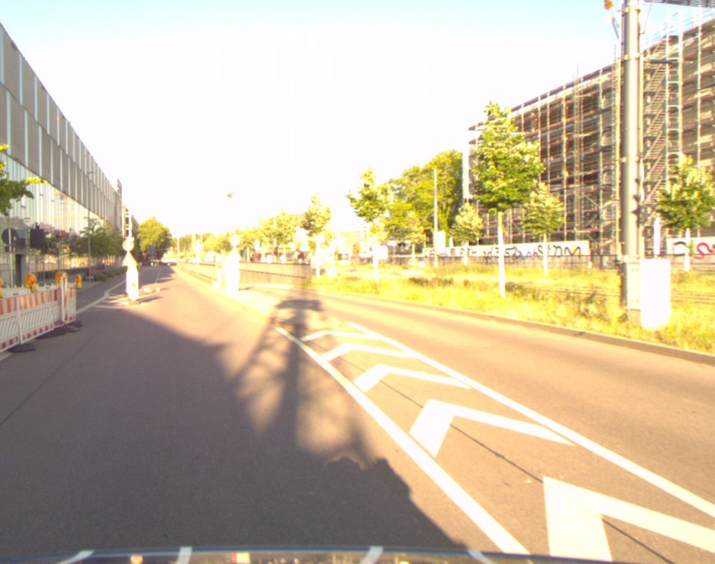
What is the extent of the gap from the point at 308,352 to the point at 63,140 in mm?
52975

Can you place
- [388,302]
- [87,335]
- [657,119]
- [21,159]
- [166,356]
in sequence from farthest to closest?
[657,119]
[21,159]
[388,302]
[87,335]
[166,356]

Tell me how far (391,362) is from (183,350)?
372 cm

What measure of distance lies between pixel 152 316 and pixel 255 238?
52955 mm

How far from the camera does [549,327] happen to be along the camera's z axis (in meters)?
13.0

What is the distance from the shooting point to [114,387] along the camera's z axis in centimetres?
700

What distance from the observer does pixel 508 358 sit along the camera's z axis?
985 centimetres

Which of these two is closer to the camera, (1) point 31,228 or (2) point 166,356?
(2) point 166,356

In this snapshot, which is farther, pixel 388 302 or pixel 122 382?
pixel 388 302

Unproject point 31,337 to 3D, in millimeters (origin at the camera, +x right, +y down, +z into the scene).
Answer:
(-6244, 1119, 9592)

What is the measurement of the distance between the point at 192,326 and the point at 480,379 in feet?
25.7

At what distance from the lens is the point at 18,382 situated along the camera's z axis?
708 centimetres

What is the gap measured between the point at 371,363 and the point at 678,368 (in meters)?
3.97

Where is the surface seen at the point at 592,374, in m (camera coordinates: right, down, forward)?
(2.85, 1.21, 8.77)

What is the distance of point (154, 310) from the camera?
711 inches

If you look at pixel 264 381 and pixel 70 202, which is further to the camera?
pixel 70 202

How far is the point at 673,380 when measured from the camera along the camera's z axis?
339 inches

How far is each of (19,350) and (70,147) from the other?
55.9 meters

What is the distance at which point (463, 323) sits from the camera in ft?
48.9

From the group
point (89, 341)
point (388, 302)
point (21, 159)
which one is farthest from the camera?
point (21, 159)

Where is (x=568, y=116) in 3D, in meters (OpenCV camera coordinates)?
(22.10, -19.00, 73.90)

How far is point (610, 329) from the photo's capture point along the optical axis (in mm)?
11938

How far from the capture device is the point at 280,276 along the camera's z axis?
42634 mm
